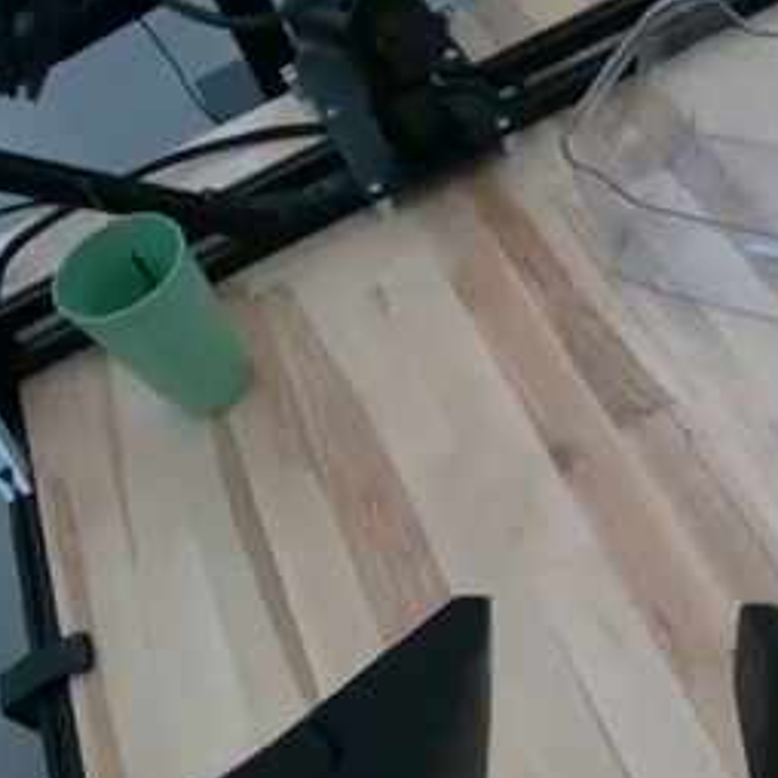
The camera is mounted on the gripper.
Estimate the physical length of the green cup at <133, 286> from the picture. Use centimetres. Spell it out.
Answer:
thirteen centimetres
Could you tell me the width of the green cup at <133, 286> in centimetres? Spell it out.
Answer:
seven centimetres
